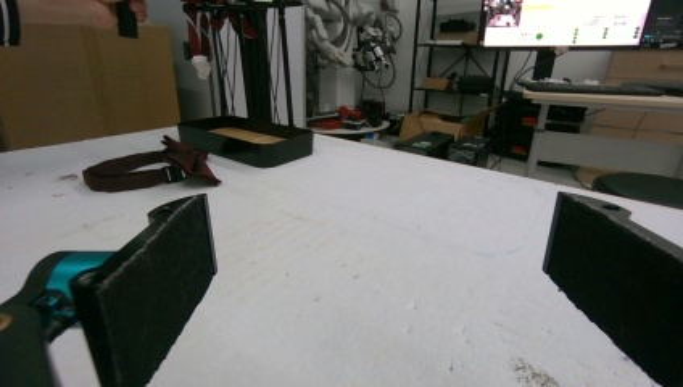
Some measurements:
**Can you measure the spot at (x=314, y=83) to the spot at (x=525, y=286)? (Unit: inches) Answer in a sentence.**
distance from the spot at (x=314, y=83) to the spot at (x=525, y=286) is roughly 125.0 in

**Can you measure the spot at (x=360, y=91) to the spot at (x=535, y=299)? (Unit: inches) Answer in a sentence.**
distance from the spot at (x=360, y=91) to the spot at (x=535, y=299) is roughly 135.1 in

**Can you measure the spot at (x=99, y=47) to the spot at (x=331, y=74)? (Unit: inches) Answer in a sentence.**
distance from the spot at (x=99, y=47) to the spot at (x=331, y=74) is roughly 73.9 in

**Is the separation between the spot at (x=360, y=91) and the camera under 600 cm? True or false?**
true

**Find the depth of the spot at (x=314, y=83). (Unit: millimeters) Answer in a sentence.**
The spot at (x=314, y=83) lies at roughly 3192 mm from the camera.

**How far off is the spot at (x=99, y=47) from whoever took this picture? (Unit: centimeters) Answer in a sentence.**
The spot at (x=99, y=47) has a depth from the camera of 153.7 cm.

